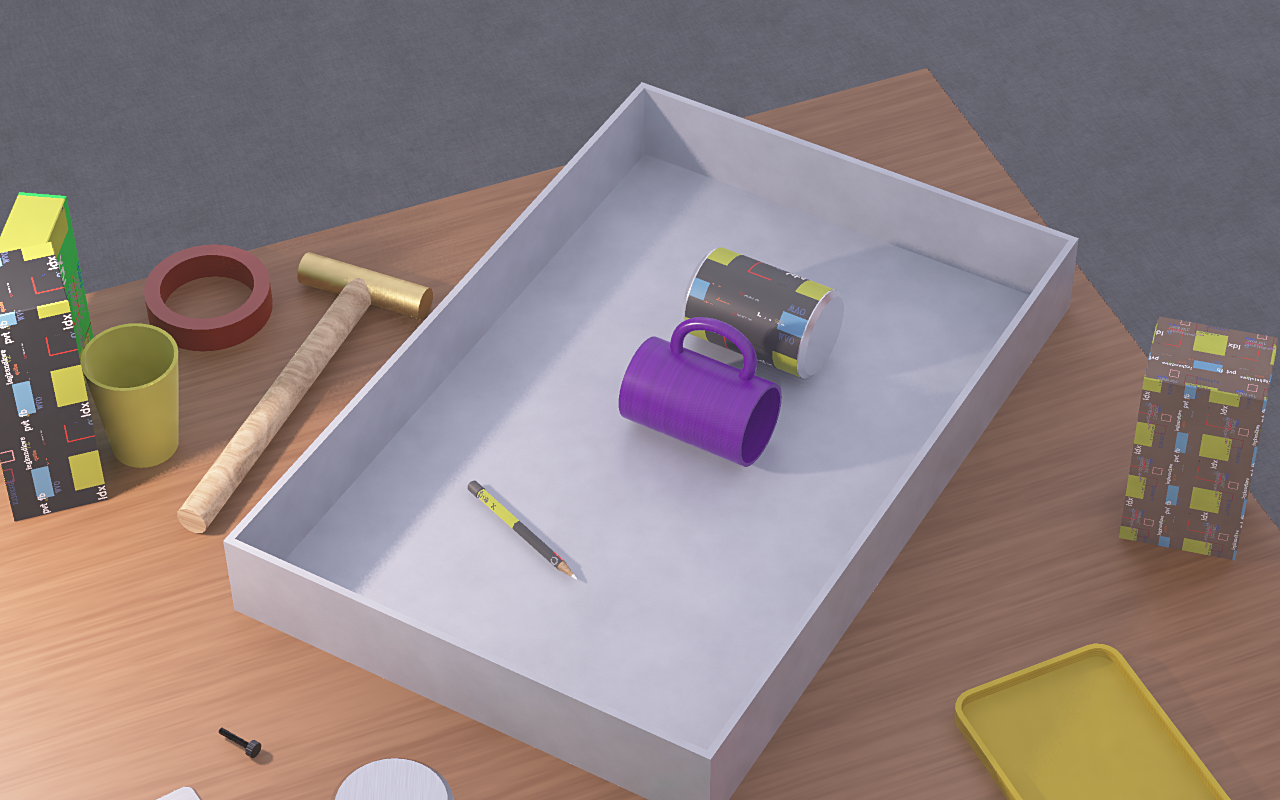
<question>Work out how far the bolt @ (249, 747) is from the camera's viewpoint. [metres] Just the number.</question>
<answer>2.06</answer>
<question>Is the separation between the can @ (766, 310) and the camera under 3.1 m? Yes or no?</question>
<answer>yes</answer>
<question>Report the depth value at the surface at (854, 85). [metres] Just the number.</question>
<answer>3.61</answer>
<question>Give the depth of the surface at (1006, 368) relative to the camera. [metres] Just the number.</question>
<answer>2.28</answer>
